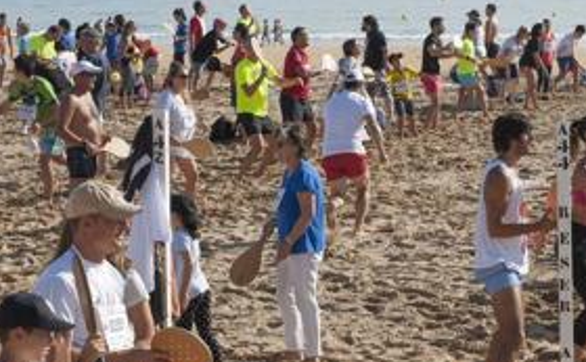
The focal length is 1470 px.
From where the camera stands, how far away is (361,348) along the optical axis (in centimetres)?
869

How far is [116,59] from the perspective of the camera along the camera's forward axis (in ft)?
75.0

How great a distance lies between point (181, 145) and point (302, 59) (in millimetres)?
3645

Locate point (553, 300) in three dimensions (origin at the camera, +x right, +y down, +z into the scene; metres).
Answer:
(1.72, 0.79, 9.65)

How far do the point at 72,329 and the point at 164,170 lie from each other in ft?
7.88

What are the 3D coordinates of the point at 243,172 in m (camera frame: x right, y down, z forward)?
(-0.48, -0.08, 14.53)

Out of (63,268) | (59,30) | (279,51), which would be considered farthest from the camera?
(279,51)

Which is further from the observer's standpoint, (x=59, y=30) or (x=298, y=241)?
(x=59, y=30)

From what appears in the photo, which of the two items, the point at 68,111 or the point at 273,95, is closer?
the point at 68,111

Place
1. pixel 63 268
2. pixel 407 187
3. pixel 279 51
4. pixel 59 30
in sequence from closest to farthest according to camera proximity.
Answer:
pixel 63 268 → pixel 407 187 → pixel 59 30 → pixel 279 51

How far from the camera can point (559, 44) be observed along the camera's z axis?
2367cm

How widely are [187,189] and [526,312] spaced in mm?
3474

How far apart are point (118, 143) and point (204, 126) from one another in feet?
28.2

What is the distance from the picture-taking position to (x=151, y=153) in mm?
7996

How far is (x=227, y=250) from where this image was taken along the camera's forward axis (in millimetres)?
11407

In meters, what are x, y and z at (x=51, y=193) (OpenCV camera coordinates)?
(-2.13, 0.11, 13.14)

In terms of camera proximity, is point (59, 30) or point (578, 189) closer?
point (578, 189)

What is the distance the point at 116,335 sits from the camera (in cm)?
493

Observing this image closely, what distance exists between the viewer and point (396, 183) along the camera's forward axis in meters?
14.5

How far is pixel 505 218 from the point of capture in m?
6.90

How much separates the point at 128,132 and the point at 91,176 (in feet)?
23.6

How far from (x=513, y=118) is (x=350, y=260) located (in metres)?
4.21

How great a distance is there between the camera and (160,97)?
1170 centimetres
